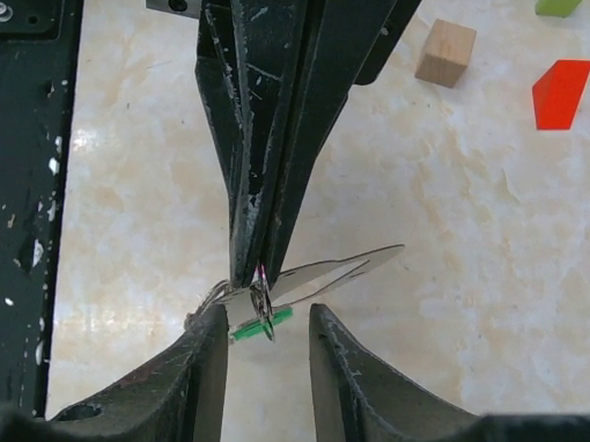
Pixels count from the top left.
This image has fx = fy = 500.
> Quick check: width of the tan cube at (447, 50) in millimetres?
~32 mm
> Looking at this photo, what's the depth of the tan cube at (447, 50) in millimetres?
~340 mm
